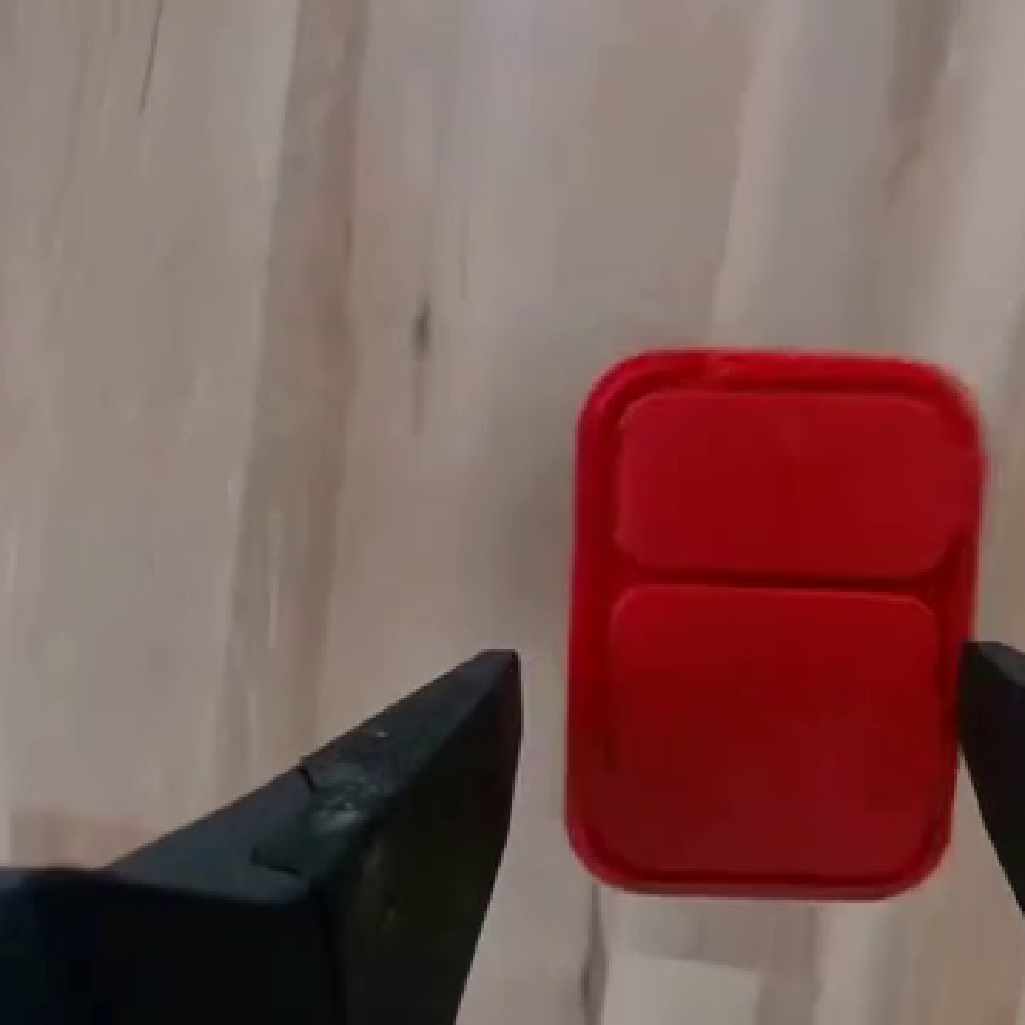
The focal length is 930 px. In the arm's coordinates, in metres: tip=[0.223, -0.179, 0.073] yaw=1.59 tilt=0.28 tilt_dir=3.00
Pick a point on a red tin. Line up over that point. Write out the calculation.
Red tin: pixel (773, 619)
Spot straight below the gripper: (729, 680)
Gap right in the image ≈ 0.004 m
Gap up in the image ≈ 0.009 m
Image right, in the arm's axes = (cos(yaw), sin(yaw)) = (cos(1.59), sin(1.59)) = (-0.019, 1.000)
Image up, in the arm's axes = (-sin(yaw), cos(yaw)) = (-1.000, -0.019)
Move = gap right * image right + gap up * image up = 0.004 * (-0.019, 1.000) + 0.009 * (-1.000, -0.019) = (-0.009, 0.004) m
Target = tip + move = (0.223, -0.179) + (-0.009, 0.004) = (0.214, -0.175) m
Distance to move = sqrt((-0.009)^2 + 0.004^2) = 0.010 m
Lined up already (within 0.02 m)? 0.010 < 0.02, so yes
